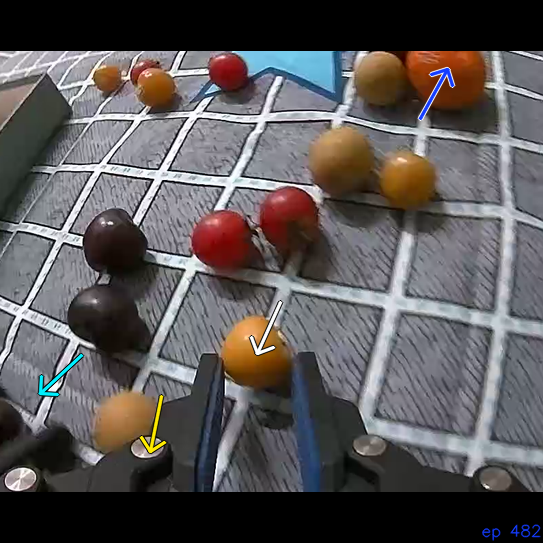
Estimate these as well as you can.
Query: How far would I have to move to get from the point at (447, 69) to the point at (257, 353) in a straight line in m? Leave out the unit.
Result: 0.143
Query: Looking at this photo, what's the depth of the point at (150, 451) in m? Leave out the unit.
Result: 0.073
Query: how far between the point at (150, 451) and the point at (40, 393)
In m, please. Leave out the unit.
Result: 0.108
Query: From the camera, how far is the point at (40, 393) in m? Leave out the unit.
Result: 0.151
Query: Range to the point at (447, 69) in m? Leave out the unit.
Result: 0.157
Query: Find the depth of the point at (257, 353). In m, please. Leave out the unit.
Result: 0.119
